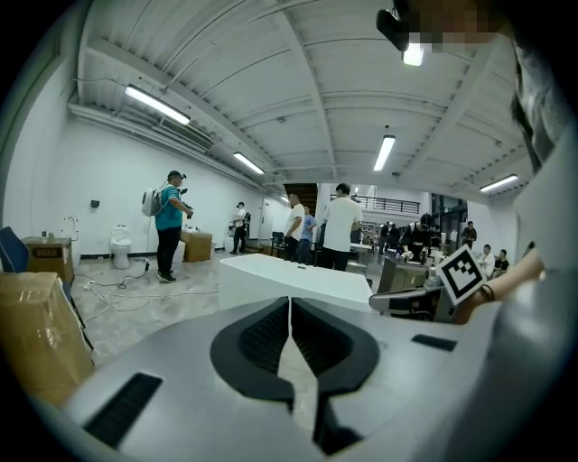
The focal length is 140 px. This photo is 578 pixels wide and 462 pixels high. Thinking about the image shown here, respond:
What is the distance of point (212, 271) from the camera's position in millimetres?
2426

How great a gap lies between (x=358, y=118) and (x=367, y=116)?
138 millimetres

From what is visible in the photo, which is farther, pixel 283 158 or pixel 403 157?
pixel 283 158

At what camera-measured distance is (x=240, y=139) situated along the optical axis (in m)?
2.461

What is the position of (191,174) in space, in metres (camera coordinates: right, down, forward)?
(-2.586, -1.498, 3.049)

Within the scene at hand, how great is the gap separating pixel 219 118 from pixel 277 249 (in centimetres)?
383.3

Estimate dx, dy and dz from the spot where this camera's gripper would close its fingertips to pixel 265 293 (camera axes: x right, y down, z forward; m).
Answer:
(-0.197, 0.490, 0.992)

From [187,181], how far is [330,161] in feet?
12.619

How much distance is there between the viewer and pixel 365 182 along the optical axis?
12.461 ft

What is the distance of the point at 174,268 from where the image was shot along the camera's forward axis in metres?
2.104

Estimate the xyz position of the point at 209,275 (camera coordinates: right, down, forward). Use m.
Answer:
(-1.407, 0.807, 2.177)

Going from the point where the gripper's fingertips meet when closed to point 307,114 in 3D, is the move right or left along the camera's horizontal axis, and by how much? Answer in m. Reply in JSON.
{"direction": "right", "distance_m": 0.317}

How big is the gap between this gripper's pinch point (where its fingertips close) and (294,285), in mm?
983

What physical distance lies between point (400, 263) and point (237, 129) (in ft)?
11.793

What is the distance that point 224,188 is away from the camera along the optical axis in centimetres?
417.8

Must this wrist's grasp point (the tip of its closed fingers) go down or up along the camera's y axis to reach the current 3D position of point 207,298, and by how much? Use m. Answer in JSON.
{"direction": "down", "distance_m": 0.807}

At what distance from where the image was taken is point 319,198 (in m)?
4.779

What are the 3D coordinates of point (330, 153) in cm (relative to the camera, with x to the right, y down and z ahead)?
(93.1, -166.9, 266.4)

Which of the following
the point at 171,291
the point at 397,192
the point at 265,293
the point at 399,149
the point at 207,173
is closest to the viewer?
the point at 265,293

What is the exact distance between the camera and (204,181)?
11.385 feet

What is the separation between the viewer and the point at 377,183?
12.005 ft

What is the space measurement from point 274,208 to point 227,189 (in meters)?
2.757

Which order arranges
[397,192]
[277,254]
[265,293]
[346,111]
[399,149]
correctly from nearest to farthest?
[265,293] → [346,111] → [399,149] → [277,254] → [397,192]

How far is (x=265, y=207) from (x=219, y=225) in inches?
100.27

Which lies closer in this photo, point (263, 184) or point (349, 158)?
point (349, 158)

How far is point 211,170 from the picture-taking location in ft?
11.906

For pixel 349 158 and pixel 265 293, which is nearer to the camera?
pixel 265 293
